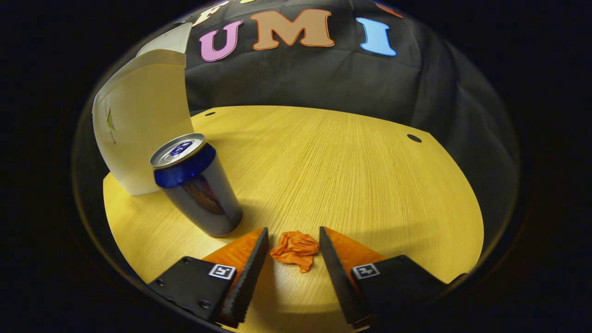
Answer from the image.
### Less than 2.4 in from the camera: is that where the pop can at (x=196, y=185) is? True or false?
False.

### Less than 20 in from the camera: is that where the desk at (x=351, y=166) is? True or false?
True.

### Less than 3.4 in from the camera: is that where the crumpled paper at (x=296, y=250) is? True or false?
False.

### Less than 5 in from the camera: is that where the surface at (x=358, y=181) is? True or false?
False.

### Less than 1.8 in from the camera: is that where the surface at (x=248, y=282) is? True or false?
False.

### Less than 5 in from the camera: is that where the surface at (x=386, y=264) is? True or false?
True.

